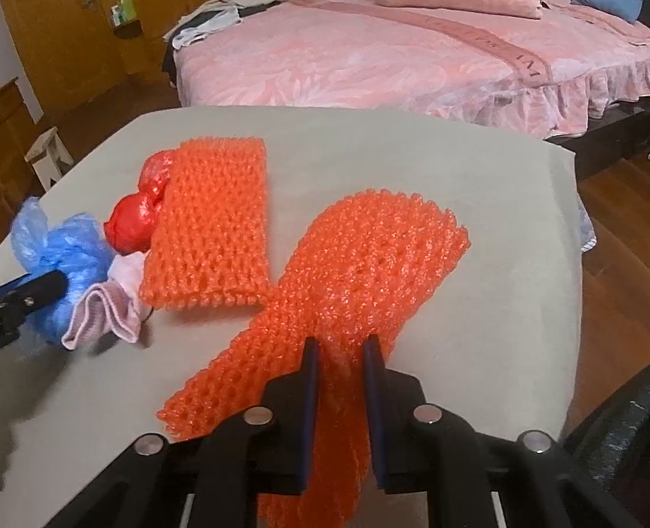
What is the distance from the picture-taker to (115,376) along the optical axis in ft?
0.60

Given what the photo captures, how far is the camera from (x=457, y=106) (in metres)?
0.58

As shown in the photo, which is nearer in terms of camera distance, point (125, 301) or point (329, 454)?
point (329, 454)

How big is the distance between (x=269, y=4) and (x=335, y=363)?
6.037 feet

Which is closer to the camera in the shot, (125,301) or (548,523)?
(548,523)

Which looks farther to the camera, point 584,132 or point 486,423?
point 584,132

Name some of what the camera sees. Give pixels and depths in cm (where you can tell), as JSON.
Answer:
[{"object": "grey table", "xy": [503, 229], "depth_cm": 21.7}, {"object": "long orange foam net", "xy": [358, 289]}]

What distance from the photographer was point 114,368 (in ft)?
0.62

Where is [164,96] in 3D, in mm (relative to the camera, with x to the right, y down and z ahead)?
(-1177, -1198, 2206)

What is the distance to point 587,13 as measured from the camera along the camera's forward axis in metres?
0.95

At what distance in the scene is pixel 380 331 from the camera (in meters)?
0.12

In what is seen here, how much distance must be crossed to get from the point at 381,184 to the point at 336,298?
157 millimetres

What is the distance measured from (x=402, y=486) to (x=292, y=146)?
30.3cm

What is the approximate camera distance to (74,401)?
0.571 ft

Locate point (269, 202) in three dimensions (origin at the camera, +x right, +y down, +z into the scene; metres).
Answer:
(-0.042, -0.047, 0.269)

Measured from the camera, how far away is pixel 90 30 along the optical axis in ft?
7.32

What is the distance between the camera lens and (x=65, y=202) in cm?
34.3

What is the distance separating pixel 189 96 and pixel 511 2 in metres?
1.05
